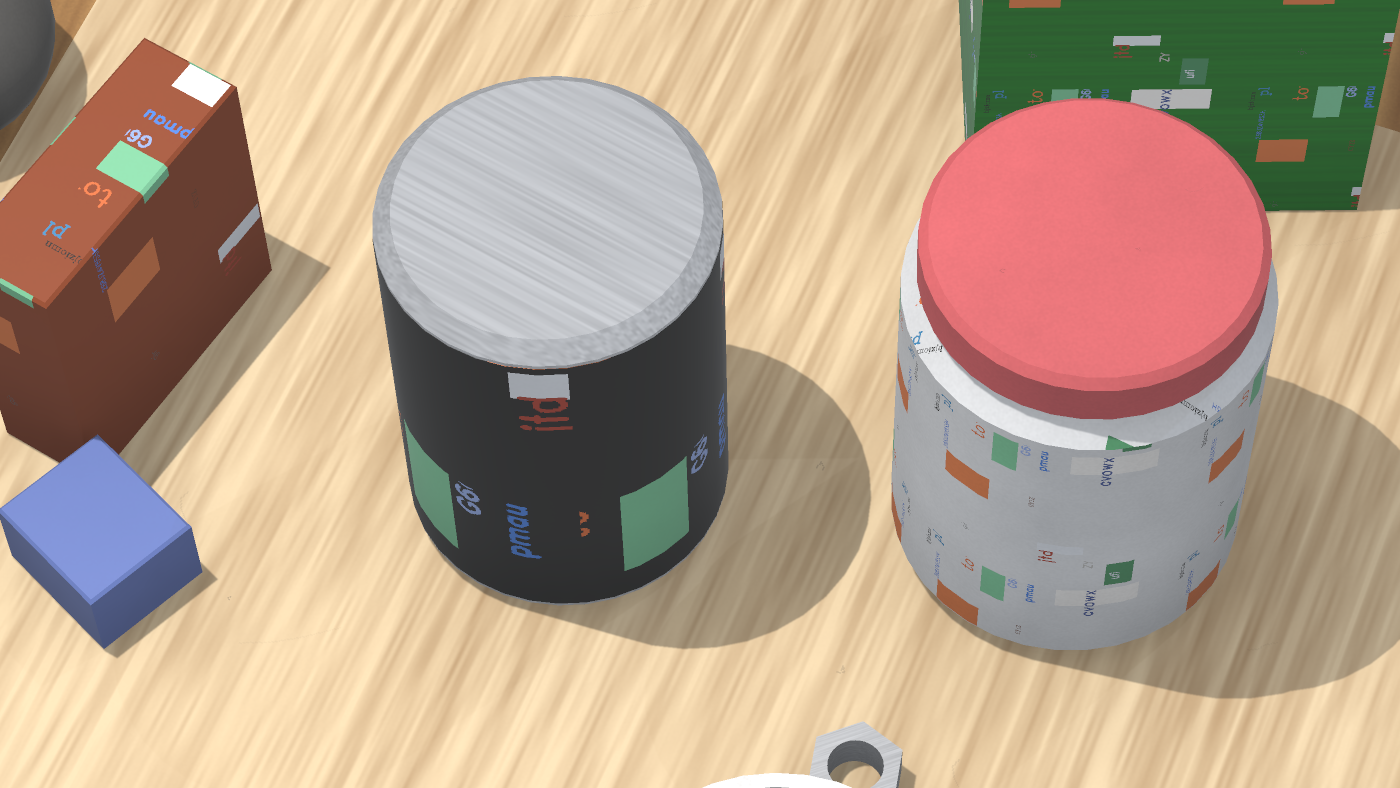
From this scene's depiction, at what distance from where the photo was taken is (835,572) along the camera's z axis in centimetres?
93.3

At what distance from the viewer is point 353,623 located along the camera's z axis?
3.045ft

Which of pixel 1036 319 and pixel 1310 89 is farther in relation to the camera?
pixel 1310 89

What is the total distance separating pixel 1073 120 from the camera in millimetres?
860

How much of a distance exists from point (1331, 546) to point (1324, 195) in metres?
0.093

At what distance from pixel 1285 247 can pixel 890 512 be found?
0.121 meters

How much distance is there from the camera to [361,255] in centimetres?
98.1

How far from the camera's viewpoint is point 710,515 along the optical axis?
0.931 m

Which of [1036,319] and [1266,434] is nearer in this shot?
[1036,319]

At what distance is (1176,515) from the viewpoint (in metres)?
0.873

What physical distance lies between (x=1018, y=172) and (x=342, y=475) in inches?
7.47

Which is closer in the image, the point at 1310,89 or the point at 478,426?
the point at 478,426

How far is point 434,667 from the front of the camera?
92.2cm

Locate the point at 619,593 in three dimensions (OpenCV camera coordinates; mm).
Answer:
(-18, 45, 924)

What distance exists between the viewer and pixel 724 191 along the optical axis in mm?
989

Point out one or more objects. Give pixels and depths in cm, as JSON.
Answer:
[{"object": "jar", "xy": [1080, 372], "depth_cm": 82.7}, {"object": "can", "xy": [557, 336], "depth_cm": 83.7}]

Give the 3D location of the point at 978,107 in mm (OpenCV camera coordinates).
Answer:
(65, -67, 946)

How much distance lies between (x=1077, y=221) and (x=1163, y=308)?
0.090ft
